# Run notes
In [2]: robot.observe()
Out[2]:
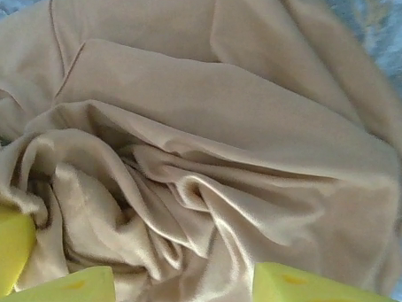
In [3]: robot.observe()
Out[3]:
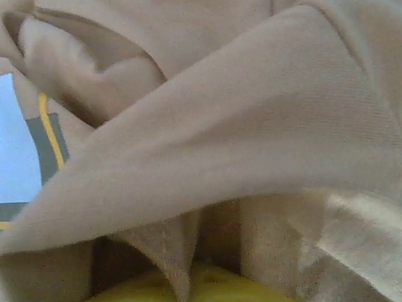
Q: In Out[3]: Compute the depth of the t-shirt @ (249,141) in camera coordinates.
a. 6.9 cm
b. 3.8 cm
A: a.
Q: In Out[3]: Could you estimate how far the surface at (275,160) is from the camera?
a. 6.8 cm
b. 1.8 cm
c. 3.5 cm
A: a.
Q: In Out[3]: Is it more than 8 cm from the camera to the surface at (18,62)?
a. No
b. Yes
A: b.
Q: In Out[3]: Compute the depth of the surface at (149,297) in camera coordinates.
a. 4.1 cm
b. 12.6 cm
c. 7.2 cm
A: c.
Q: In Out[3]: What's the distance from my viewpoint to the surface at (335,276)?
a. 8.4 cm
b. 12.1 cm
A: a.
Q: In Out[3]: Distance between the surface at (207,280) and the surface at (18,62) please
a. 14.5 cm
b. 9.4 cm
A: b.
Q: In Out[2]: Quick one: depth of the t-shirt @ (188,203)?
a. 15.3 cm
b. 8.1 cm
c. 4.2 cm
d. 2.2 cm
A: a.
